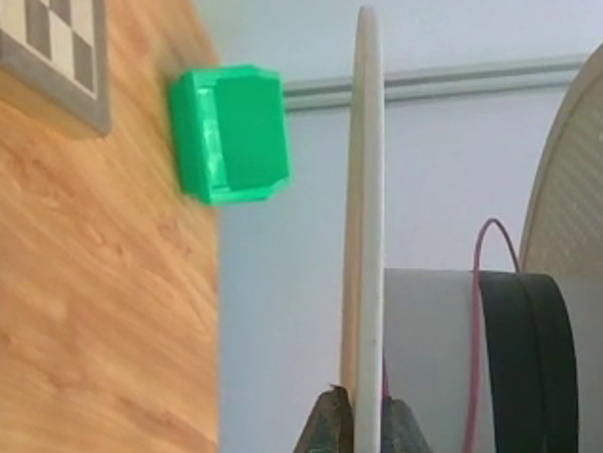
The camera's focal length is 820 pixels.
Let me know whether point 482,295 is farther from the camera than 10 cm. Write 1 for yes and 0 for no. 1
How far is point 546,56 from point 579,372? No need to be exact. 88 cm.
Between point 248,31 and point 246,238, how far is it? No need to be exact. 23 cm.
